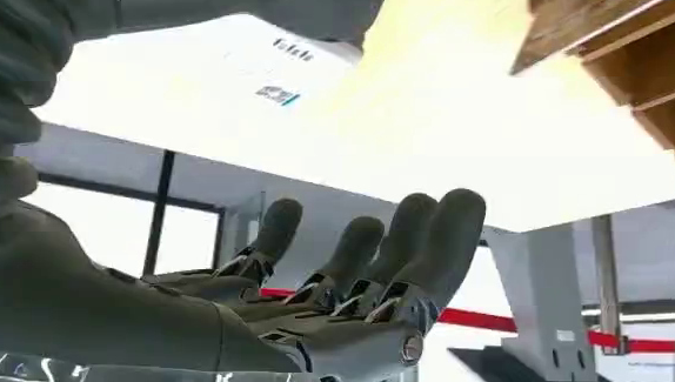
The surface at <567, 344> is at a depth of 1.312 meters.
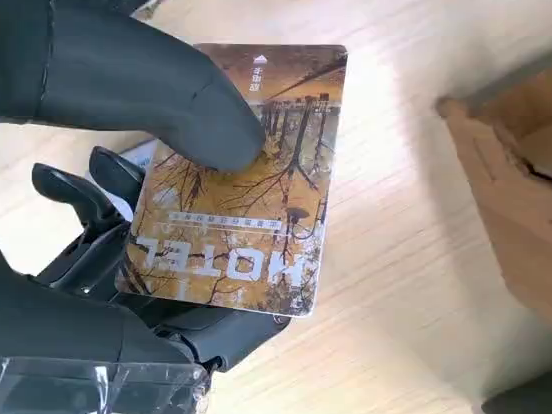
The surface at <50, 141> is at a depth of 0.224 meters.
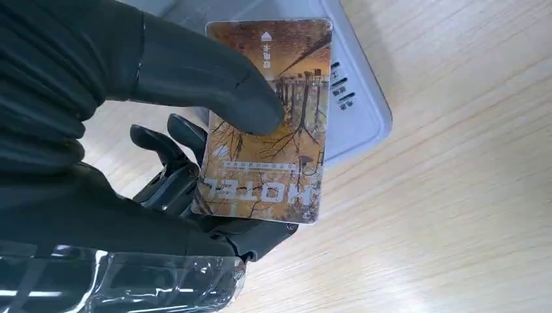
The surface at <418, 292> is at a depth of 0.236 meters.
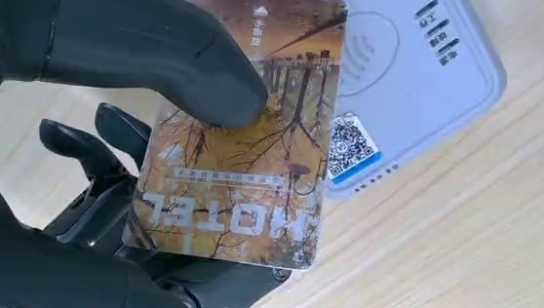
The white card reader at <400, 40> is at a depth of 0.162 meters.
